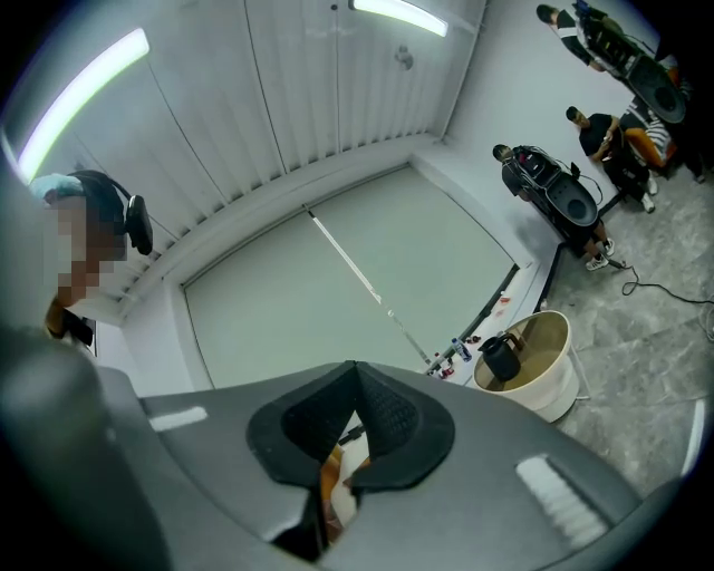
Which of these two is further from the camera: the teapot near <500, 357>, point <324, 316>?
Between the teapot near <500, 357> and point <324, 316>, the greater distance from the camera belongs to point <324, 316>.

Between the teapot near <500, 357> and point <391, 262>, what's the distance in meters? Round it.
A straight line from the teapot near <500, 357> to point <391, 262> would be 1.2m long.

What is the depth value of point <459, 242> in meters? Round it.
The estimated depth of point <459, 242> from the camera is 1.8m.

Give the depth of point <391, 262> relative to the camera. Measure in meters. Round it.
From where the picture was taken, point <391, 262> is about 1.6m away.

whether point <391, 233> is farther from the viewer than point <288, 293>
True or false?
true

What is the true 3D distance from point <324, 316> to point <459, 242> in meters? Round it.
Point <324, 316> and point <459, 242> are 1.7m apart.

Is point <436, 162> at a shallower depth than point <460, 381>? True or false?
false

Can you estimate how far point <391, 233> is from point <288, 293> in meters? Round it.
The distance of point <288, 293> from point <391, 233> is about 1.2m.

